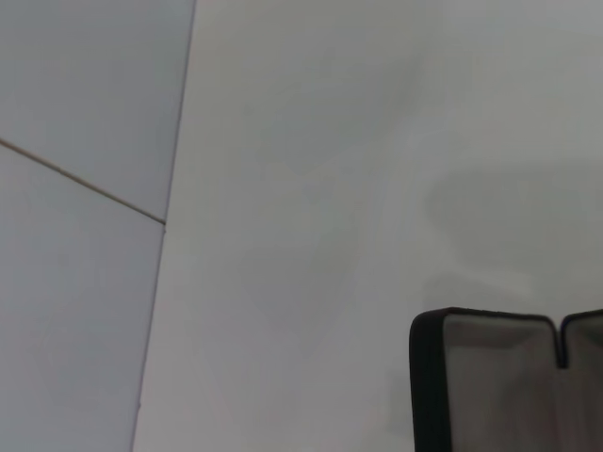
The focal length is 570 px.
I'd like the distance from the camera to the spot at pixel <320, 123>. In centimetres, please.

37.5 cm

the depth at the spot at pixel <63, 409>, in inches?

13.2 in

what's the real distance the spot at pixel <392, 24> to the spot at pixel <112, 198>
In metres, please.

0.221 m

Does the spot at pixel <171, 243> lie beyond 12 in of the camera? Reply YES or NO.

YES

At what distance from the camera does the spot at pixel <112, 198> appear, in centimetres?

40.0 cm

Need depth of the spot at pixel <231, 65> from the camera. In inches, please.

18.4 in

